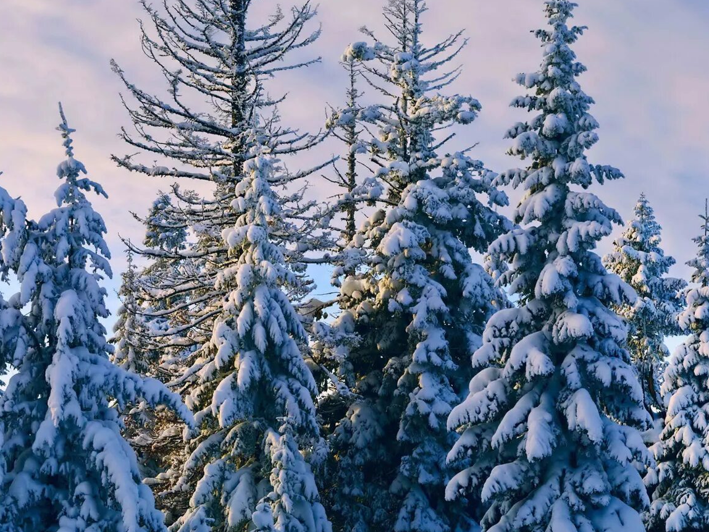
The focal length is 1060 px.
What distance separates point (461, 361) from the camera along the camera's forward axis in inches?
1082

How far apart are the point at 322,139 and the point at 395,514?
1159 cm

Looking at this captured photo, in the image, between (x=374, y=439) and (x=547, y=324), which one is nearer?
(x=547, y=324)

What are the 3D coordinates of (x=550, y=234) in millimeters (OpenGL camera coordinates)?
(3872, 617, -21233)

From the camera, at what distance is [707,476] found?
3060cm

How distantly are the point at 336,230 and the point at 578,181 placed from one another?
514 inches

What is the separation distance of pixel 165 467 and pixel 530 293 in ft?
51.0

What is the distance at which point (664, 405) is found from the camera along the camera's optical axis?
109 feet

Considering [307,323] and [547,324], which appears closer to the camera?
[547,324]

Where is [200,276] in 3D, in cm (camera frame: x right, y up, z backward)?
(-471, -32, -3234)

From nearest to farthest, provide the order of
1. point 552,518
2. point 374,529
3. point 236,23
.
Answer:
point 552,518
point 374,529
point 236,23

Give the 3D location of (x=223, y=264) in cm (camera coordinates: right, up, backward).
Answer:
(-361, 3, -2912)

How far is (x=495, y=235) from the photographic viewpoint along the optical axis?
2907 cm

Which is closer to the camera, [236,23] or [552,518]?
[552,518]

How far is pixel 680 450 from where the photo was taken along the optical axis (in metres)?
31.5

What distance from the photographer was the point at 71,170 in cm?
2066

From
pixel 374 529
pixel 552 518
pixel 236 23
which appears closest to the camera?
pixel 552 518

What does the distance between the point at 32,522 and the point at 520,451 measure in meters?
9.35

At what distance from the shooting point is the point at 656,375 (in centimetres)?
3721

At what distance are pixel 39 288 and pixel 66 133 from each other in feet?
10.5

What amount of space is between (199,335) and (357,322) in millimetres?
4598

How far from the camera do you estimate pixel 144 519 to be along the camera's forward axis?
19.5 metres

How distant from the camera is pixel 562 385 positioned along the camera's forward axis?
20972 millimetres
